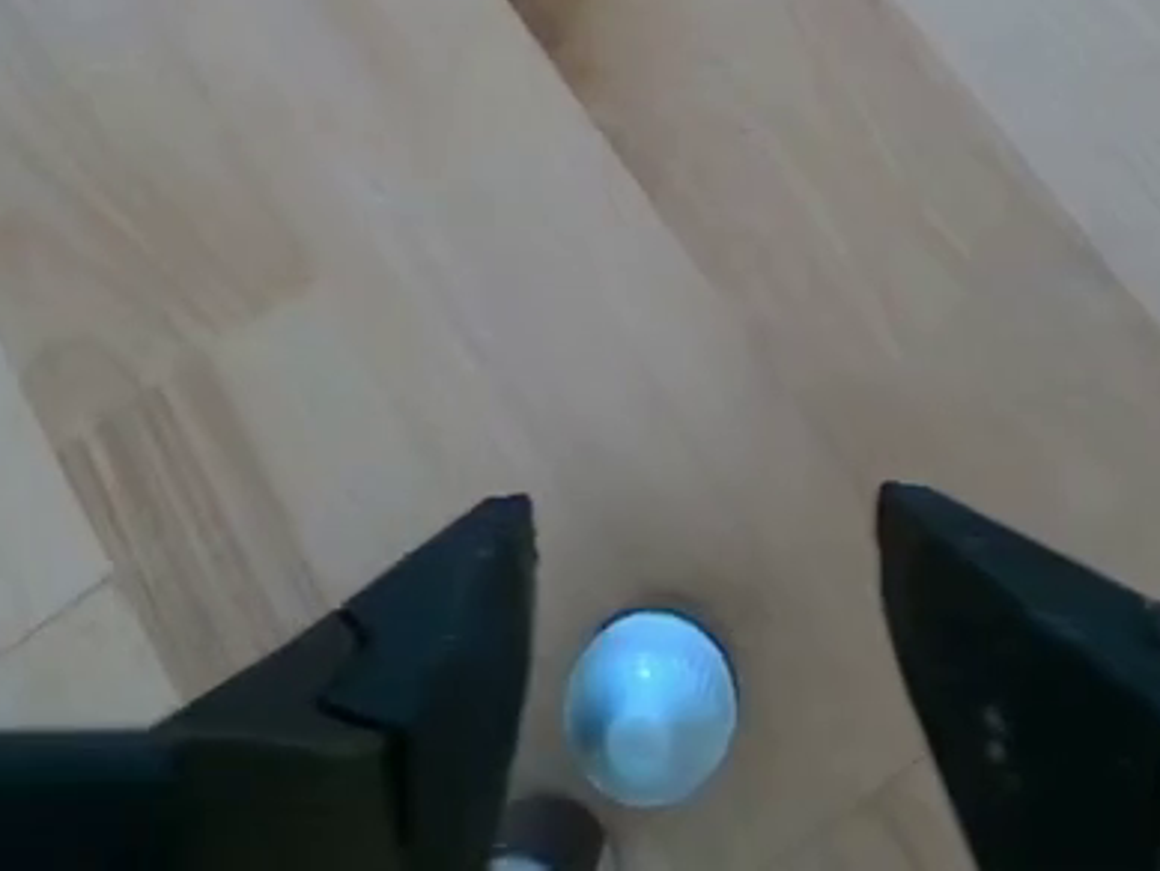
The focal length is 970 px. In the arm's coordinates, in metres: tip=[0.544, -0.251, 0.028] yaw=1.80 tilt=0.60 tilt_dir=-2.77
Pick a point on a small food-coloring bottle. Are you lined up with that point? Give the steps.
Small food-coloring bottle: at (648, 699)
Spot straight below the gripper: (700, 526)
Gap right in the picture ≈ -0.004 m
Gap up in the picture ≈ -0.019 m
Picture right, in the arm's axes = (cos(yaw), sin(yaw)) = (cos(1.80), sin(1.80)) = (-0.227, 0.974)
Picture up, in the arm's axes = (-sin(yaw), cos(yaw)) = (-0.974, -0.227)
Move = gap right * picture right + gap up * picture up = -0.004 * (-0.227, 0.974) + (-0.019) * (-0.974, -0.227) = (0.019, 0.000) m
Goal = tip + move = (0.544, -0.251) + (0.019, 0.000) = (0.563, -0.251) m
Length of the move = sqrt(0.019^2 + 0.000^2) = 0.019 m
Lined up (within 0.02 m)? 0.019 < 0.02, so yes
